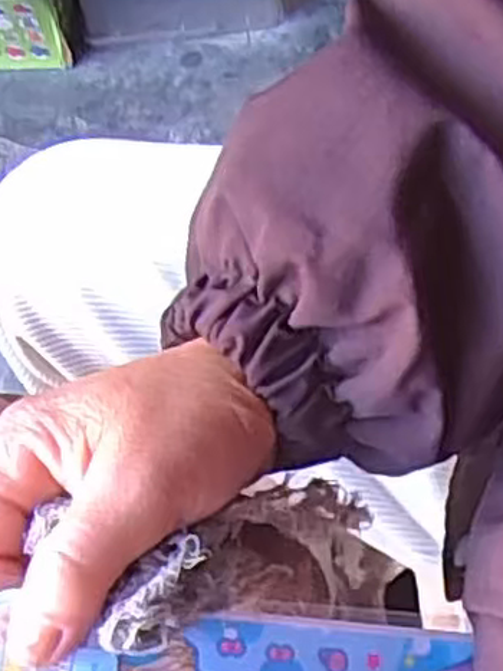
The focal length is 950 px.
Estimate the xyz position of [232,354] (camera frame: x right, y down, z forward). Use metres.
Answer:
(-0.006, 0.006, 0.279)

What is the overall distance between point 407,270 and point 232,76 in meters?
0.799

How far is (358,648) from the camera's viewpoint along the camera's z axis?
28.4 centimetres

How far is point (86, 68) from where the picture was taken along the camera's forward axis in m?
1.010

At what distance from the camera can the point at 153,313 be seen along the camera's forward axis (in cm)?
43.4

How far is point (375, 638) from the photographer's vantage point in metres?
0.286

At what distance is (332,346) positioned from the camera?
0.280m

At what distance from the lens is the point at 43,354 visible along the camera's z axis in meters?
0.464

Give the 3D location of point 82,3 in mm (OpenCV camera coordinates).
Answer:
(-172, -337, 959)

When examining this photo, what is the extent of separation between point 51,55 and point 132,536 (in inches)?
32.92

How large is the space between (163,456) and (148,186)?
233 mm

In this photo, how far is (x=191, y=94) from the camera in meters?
1.008

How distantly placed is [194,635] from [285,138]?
15.1cm

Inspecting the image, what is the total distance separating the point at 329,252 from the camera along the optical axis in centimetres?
26.7

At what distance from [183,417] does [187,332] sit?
4.0 centimetres

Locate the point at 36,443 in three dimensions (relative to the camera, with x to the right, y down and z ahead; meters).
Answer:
(-0.062, 0.031, 0.271)

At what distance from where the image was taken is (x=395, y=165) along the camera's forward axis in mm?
269

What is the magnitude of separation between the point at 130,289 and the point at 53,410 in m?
0.164
